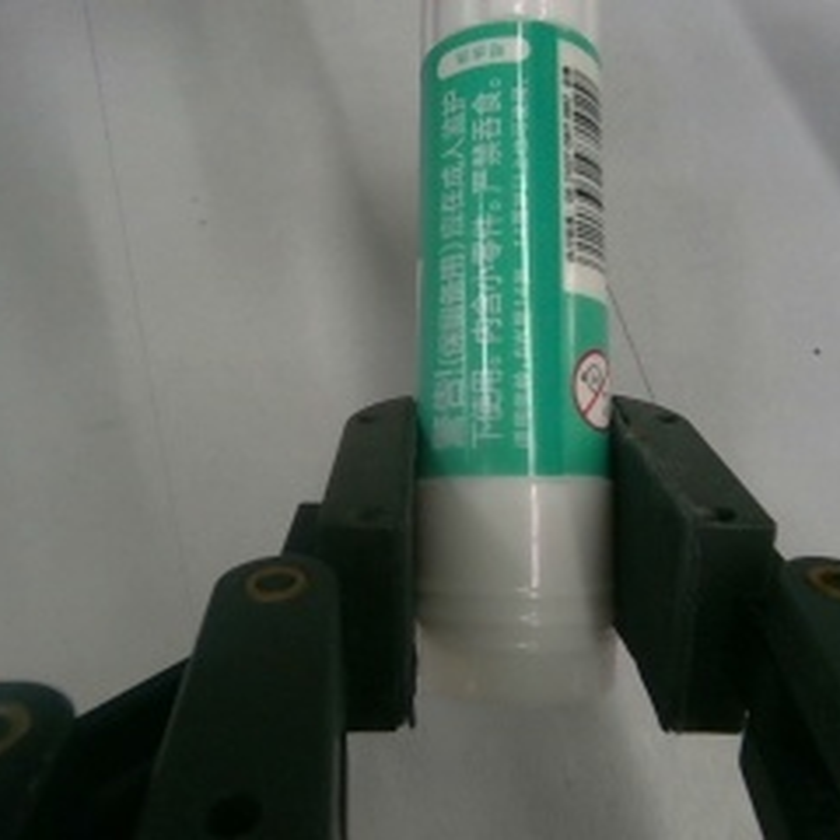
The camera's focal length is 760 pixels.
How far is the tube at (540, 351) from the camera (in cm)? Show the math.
Real size ≈ 2.0 cm
Edges: (421, 351), (607, 351)
Size in the image = 607 - 421 = 186 px
Distance from the camera = focal length × real size / size in the image = 760 × 2.0 / 186 = 8.2 cm
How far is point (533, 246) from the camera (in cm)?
7.9
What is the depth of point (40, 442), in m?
0.145
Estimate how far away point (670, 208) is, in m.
0.155
